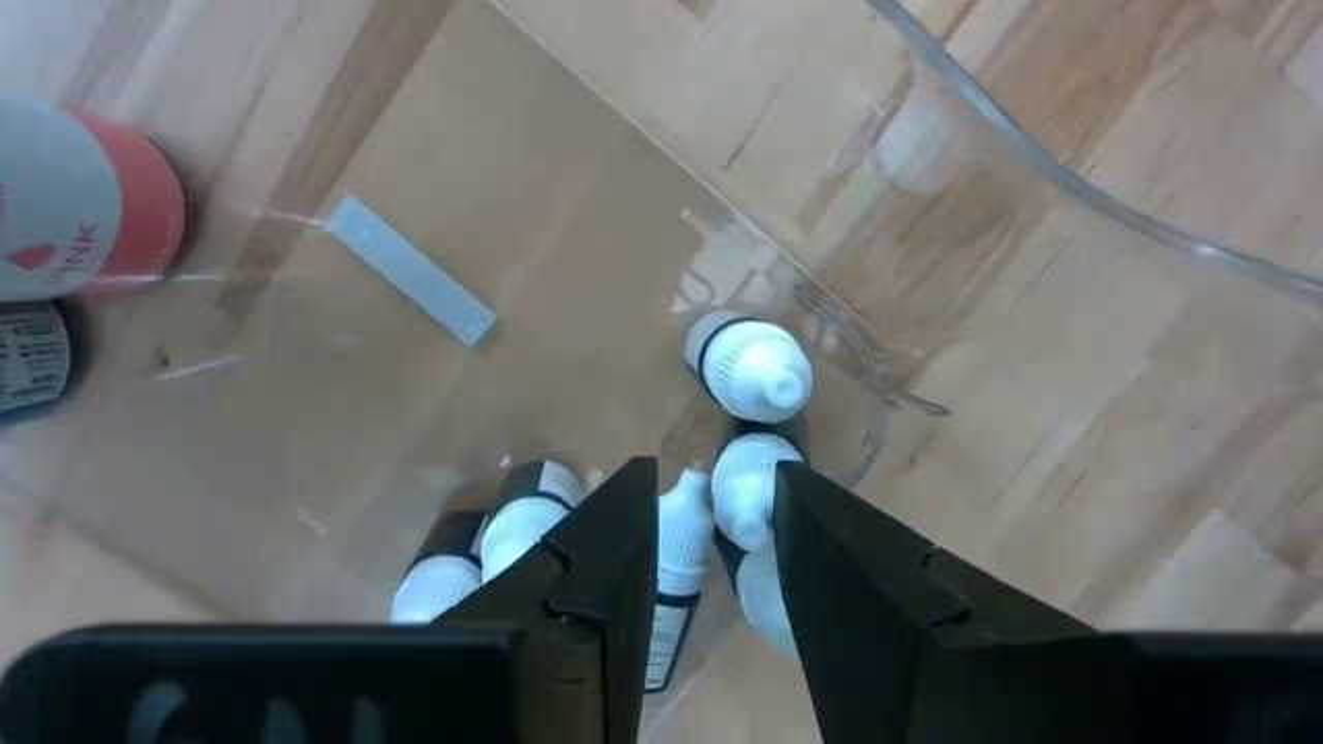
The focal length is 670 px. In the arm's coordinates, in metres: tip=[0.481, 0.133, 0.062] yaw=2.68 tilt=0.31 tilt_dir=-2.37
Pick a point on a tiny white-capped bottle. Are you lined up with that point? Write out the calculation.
Tiny white-capped bottle: at (747, 360)
Where the gripper would land: (687, 444)
Error right in the image: about 0.004 m
Error up in the image: about 0.022 m
Image right, in the arm's axes = (cos(yaw), sin(yaw)) = (cos(2.68), sin(2.68)) = (-0.895, 0.445)
Image up, in the arm's axes = (-sin(yaw), cos(yaw)) = (-0.445, -0.895)
Move = error right * image right + error up * image up = 0.004 * (-0.895, 0.445) + 0.022 * (-0.445, -0.895) = (-0.013, -0.018) m
Goal = tip + move = (0.481, 0.133) + (-0.013, -0.018) = (0.468, 0.115) m
Length of the move = sqrt((-0.013)^2 + (-0.018)^2) = 0.022 m
Lined up (within 0.02 m)? 0.022 >= 0.02, so no
